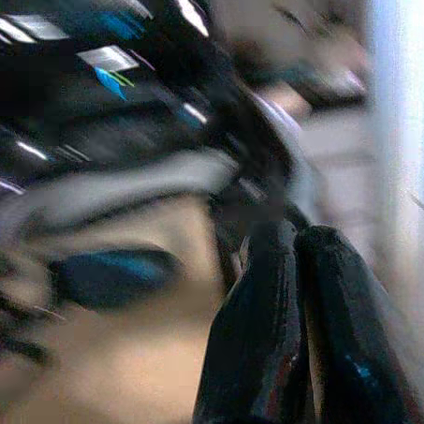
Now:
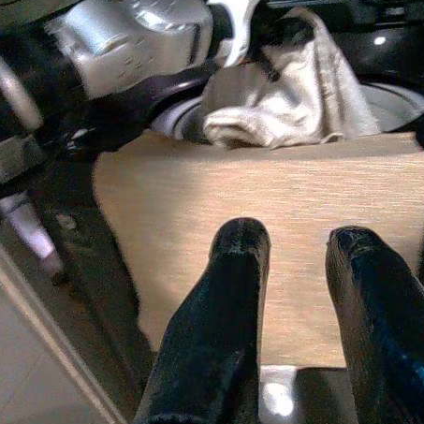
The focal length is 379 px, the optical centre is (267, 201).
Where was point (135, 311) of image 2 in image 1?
out of view
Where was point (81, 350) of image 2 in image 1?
out of view
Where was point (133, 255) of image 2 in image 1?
out of view
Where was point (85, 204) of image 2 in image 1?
out of view
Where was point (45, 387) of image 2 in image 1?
out of view
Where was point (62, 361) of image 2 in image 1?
out of view
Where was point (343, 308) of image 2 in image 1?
on the gripper
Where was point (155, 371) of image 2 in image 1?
on the gripper
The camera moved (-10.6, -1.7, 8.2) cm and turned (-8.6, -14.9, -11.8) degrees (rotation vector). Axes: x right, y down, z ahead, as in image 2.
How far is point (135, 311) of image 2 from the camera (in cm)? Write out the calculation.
In image 1: out of view, so can't triangulate
Depth ≈ 49.3 cm
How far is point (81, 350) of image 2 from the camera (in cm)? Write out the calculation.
In image 1: out of view, so can't triangulate
Depth ≈ 61.4 cm
